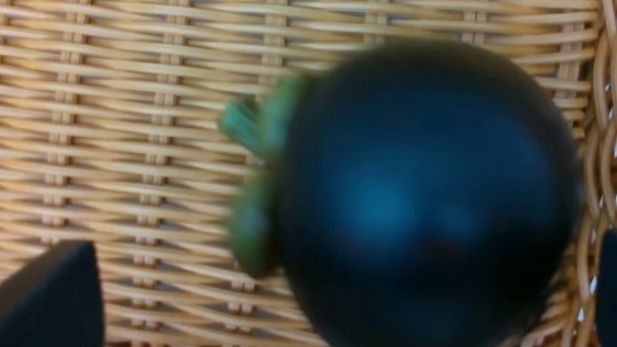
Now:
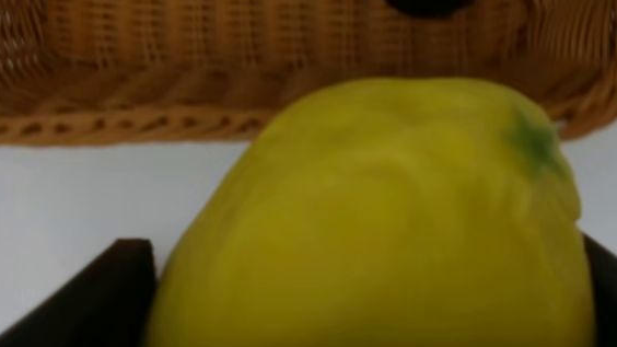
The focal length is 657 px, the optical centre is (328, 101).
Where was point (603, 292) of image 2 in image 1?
on the gripper
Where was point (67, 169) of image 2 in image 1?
out of view
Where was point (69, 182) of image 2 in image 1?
out of view
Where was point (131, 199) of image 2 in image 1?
out of view
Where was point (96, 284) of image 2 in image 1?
on the gripper
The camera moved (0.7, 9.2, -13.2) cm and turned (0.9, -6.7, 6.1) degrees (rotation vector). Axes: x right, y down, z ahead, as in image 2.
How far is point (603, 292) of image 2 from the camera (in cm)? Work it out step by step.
Same point in image 1: it moves with the camera, so can't triangulate
Depth ≈ 11.3 cm
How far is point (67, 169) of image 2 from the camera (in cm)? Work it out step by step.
Same point in image 1: out of view, so can't triangulate
Depth ≈ 32.6 cm
